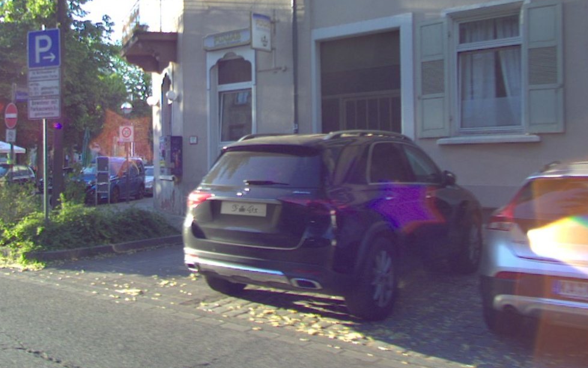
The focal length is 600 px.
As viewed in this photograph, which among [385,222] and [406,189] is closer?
[385,222]

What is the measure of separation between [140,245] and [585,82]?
784 centimetres

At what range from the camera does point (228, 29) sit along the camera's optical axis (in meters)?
14.4

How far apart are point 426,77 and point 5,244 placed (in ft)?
27.1

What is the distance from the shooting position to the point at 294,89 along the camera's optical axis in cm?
1358

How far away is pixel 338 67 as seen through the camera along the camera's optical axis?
523 inches

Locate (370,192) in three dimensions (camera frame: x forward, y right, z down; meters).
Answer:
(5.87, 0.70, 0.07)

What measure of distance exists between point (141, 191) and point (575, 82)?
18.0 meters

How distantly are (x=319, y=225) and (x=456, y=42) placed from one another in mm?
7858

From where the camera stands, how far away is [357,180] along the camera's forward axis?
5825 mm

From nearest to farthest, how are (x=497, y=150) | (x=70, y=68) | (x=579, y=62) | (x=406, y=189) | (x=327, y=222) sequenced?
(x=327, y=222), (x=406, y=189), (x=579, y=62), (x=497, y=150), (x=70, y=68)

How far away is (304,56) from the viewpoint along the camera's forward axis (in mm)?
13388

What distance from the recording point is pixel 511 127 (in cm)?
1160

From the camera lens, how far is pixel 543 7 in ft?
36.1

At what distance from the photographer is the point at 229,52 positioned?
1454 cm

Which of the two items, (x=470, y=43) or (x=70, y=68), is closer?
(x=470, y=43)

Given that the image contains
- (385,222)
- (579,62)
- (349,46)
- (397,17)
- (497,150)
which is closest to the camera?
(385,222)

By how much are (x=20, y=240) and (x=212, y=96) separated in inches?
280

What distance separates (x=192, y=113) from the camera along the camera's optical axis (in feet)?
49.7

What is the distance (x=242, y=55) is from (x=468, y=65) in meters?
5.02

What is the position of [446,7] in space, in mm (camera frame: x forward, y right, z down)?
(11888, 2824, -3254)

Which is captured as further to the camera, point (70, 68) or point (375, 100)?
point (70, 68)

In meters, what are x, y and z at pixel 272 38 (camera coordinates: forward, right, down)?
(13.85, -0.50, -3.28)
